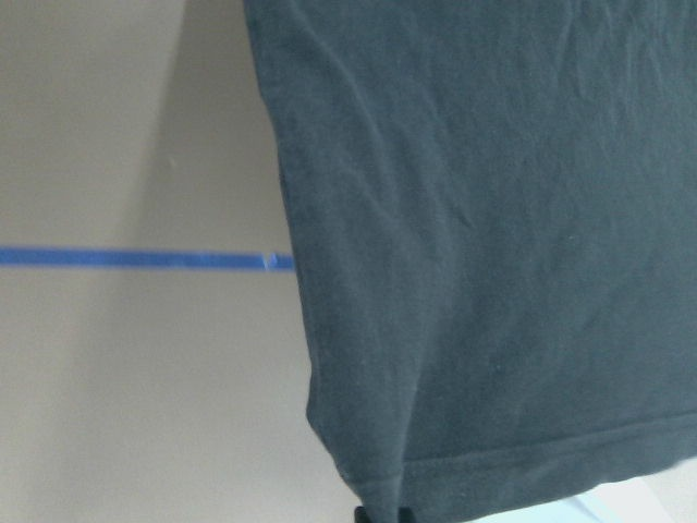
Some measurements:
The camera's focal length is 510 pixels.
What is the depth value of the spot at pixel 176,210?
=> Close to 27.5 centimeters.
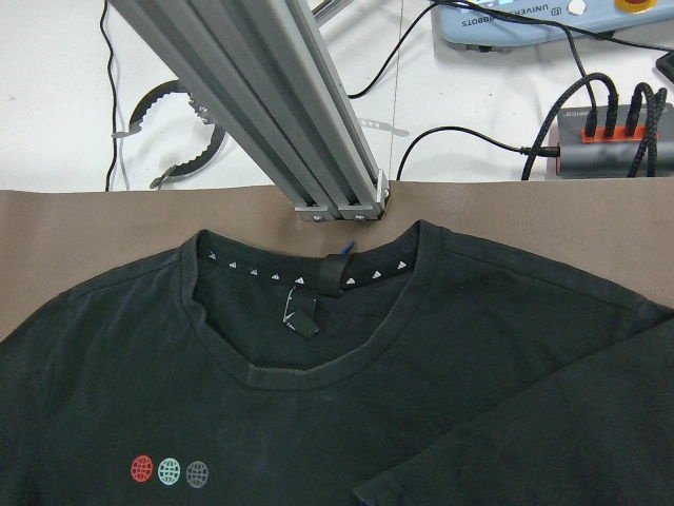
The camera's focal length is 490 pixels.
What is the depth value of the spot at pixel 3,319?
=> Close to 43.7 centimeters.
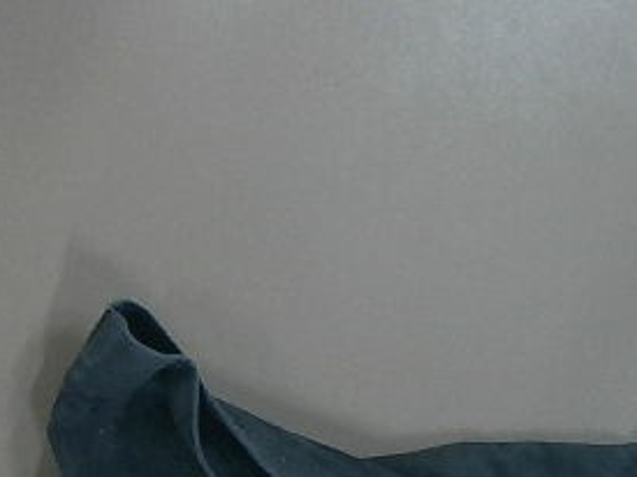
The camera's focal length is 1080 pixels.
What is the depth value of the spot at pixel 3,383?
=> Close to 29.1 centimeters.
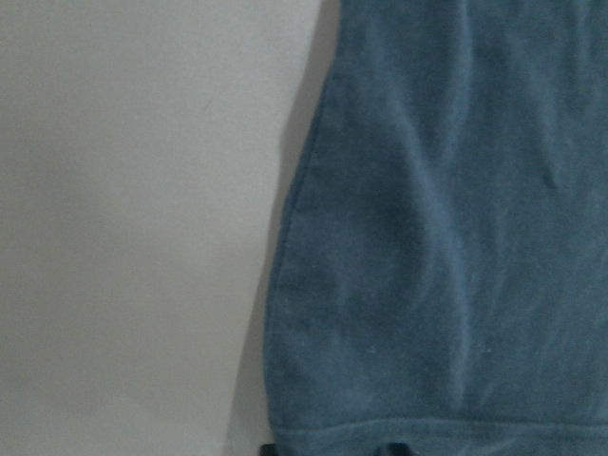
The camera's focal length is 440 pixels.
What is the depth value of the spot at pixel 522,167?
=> Close to 16.0 centimeters.
